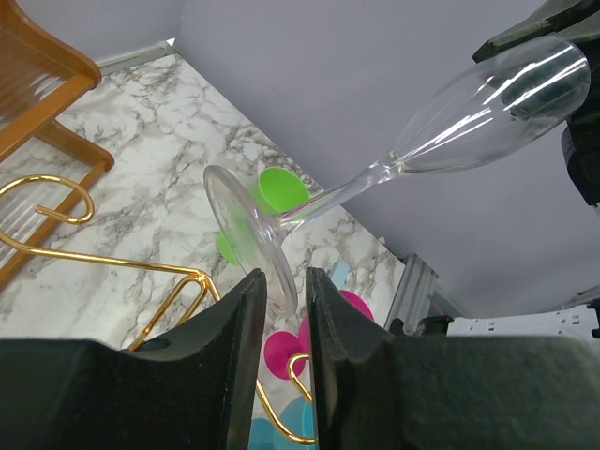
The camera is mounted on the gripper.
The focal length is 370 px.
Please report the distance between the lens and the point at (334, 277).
65.6 cm
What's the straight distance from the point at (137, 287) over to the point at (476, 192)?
64.9 cm
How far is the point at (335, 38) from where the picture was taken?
70.4 cm
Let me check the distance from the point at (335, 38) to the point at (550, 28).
54.0 cm
